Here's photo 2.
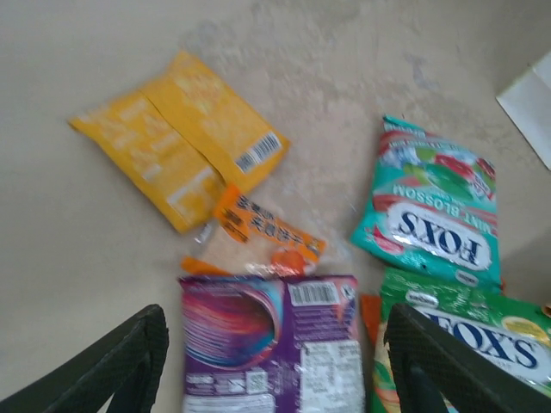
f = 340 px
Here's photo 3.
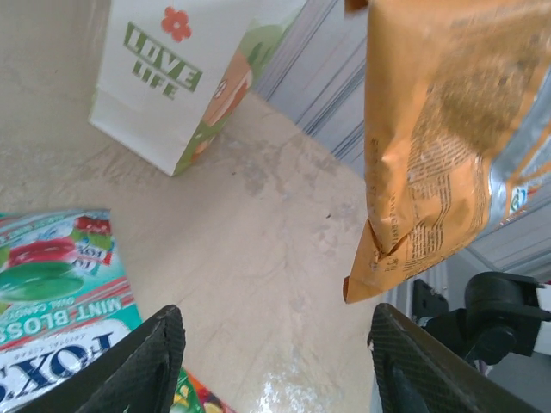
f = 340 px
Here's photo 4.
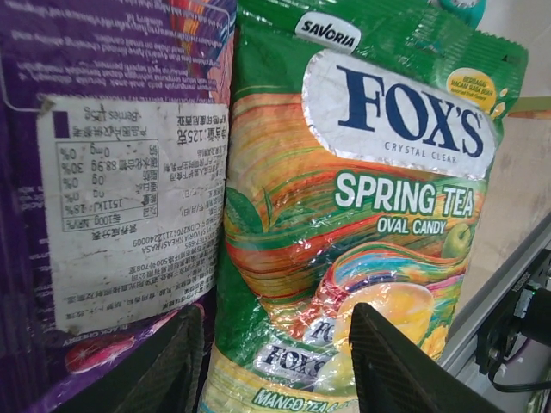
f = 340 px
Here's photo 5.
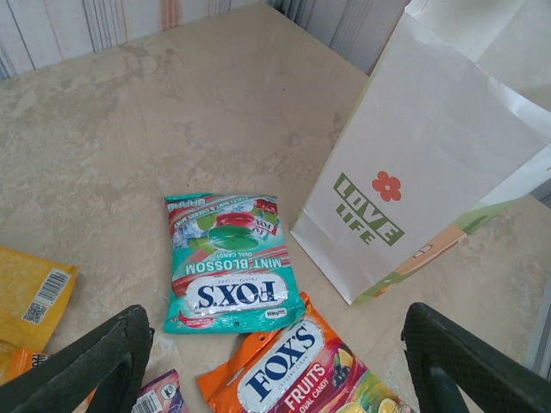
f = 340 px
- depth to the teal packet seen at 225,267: 0.326 metres
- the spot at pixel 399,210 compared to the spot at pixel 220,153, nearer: the spot at pixel 399,210
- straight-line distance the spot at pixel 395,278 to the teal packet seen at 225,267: 0.164 metres
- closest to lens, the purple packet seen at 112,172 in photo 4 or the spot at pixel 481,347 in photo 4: the purple packet seen at 112,172 in photo 4
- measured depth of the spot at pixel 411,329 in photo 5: 0.086 metres
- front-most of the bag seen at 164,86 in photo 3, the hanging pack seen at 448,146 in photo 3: the hanging pack
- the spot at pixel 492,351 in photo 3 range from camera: 0.380 metres
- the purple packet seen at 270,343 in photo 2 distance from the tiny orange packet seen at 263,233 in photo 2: 0.082 metres
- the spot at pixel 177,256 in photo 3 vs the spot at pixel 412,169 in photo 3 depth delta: 0.216 metres
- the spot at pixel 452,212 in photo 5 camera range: 0.239 metres
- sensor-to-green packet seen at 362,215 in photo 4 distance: 0.106 metres
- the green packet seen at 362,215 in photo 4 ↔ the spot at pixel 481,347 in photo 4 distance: 0.361 metres
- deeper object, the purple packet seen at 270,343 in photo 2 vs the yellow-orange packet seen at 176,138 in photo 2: the yellow-orange packet
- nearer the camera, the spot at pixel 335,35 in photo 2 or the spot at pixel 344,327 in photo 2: the spot at pixel 344,327 in photo 2
